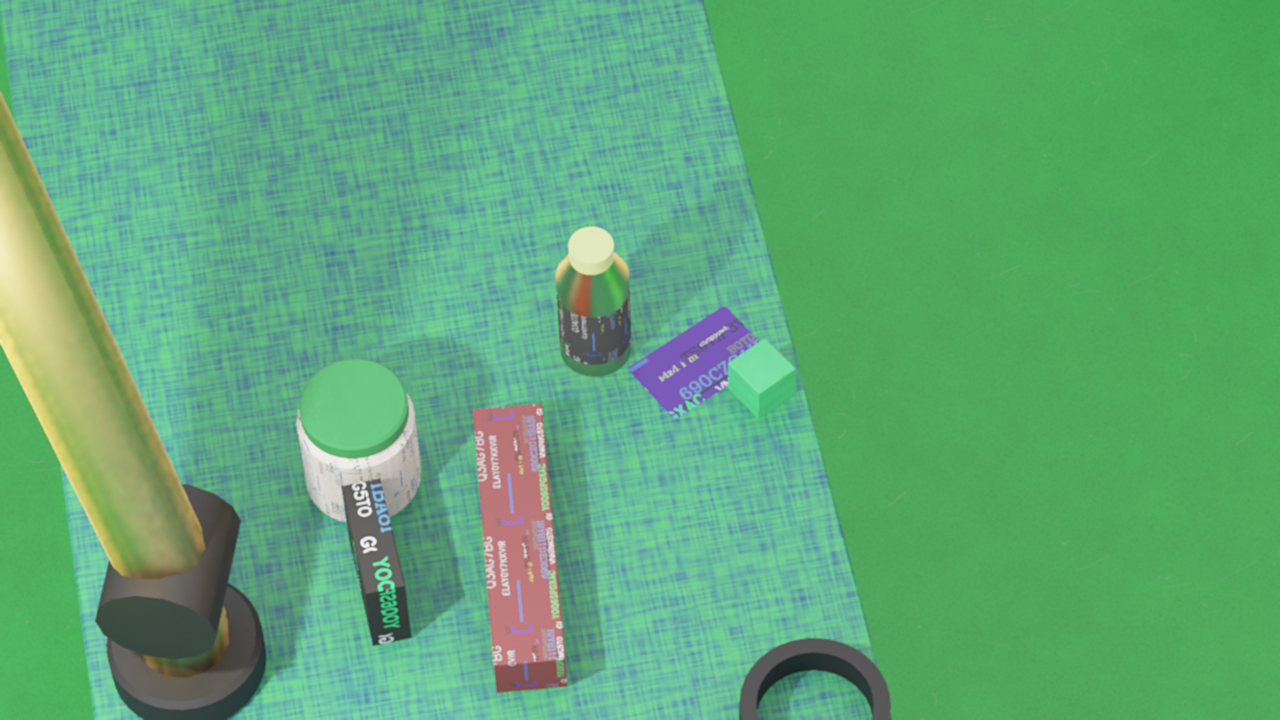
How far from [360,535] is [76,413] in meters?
0.319

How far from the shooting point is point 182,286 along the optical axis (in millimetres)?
2774

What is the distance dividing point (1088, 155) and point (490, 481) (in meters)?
1.182

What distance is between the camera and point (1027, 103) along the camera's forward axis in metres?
3.699

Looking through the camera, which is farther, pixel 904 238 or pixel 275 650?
pixel 904 238

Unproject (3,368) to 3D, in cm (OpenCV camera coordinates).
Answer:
(-57.2, 0.8, 355.1)

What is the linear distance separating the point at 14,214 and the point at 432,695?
56.2 cm

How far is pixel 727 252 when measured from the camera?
9.130 feet

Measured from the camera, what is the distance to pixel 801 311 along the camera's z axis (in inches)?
140.61

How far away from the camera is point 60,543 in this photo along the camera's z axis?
3.447m

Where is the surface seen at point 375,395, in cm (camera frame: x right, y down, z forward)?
(-17.4, 2.3, 260.6)

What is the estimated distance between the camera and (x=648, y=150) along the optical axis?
9.298ft

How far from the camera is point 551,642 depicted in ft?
8.419

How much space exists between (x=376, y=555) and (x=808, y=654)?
0.289 m

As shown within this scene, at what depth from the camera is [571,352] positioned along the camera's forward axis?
271.1cm

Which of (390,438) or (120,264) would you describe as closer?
(390,438)

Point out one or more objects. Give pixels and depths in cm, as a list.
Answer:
- bottle [593, 305]: 265.5 cm

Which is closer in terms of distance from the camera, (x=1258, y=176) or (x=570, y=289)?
(x=570, y=289)
